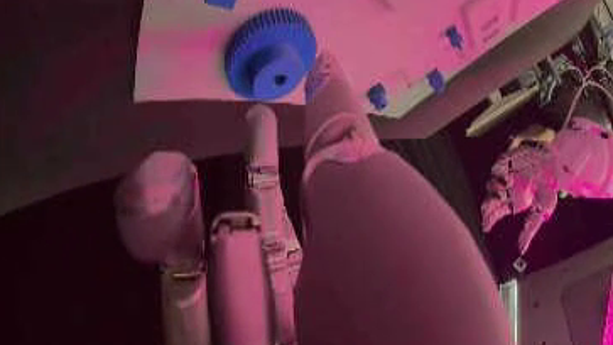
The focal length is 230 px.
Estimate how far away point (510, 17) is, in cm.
19.6
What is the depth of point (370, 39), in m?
0.171
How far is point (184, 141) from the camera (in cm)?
17.4
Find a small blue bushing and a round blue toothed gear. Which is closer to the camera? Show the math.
Small blue bushing: pixel (377, 95), depth: about 24.8 cm
Round blue toothed gear: pixel (267, 54), depth: about 11.9 cm
Comparison: 11.9 < 24.8
Answer: round blue toothed gear
